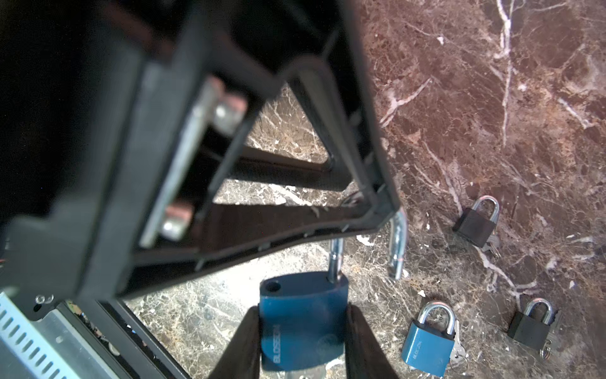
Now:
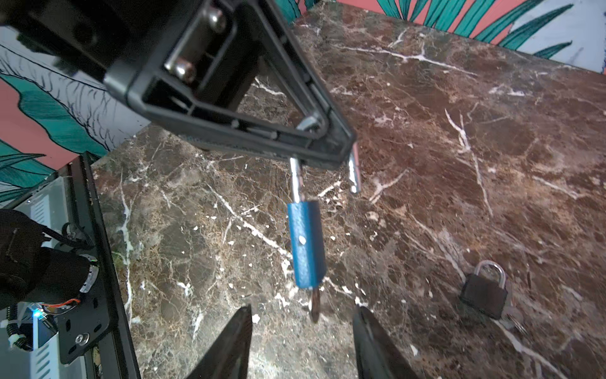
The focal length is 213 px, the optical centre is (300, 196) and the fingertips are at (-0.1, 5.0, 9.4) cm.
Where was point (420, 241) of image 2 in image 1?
[428, 174]
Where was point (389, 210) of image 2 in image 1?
[402, 137]
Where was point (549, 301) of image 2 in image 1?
[521, 227]
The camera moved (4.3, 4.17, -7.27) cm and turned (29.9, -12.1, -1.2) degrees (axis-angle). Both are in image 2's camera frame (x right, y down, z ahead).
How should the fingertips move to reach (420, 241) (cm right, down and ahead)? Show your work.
Same point in image 1: (428, 174)
Lens distortion: small
With the camera's turn undone = (428, 174) rotated by (-29.9, 12.1, 1.2) degrees = (518, 303)
Parallax in x = 518 − 420 = 98 px
Pixels from centre = 518 − 300 = 218 px
Depth = (focal length × move right − pixels from centre × move ahead) ÷ parallax = (213 × 4.3 − 218 × (-7.27)) ÷ 98 = (915.9 − (-1584.86)) ÷ 98 = 2500.76 ÷ 98 = 25.5 cm
Right of the camera ≈ 14.4 cm
Down from the camera ≈ 5.1 cm
From the fingertips = (right, down, depth) − fingertips = (14.4, 5.1, 25.5) − (-0.1, 5.0, 9.4) = (14.5, 0.1, 16.1) cm
Between the fingers? no
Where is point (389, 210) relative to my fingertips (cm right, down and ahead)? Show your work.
Same point in image 1: (402, 137)
Lens distortion: small
With the camera's turn undone = (402, 137) rotated by (-29.9, 12.1, 1.2) degrees = (465, 254)
Parallax in x = 465 − 389 = 76 px
Pixels from centre = 465 − 300 = 165 px
Depth = (focal length × move right − pixels from centre × move ahead) ÷ parallax = (213 × 4.3 − 165 × (-7.27)) ÷ 76 = (915.9 − (-1199.55)) ÷ 76 = 2115.45 ÷ 76 = 27.8 cm
Right of the camera = (x − centre x) × depth ÷ focal length = (389 − 300) × 27.8 ÷ 213 = 11.6 cm
Down from the camera = (y − centre y) × depth ÷ focal length = (210 − 196) × 27.8 ÷ 213 = 1.8 cm
From the fingertips = (right, down, depth) − fingertips = (11.6, 1.8, 27.8) − (-0.1, 5.0, 9.4) = (11.7, -3.2, 18.4) cm
Between the fingers? no
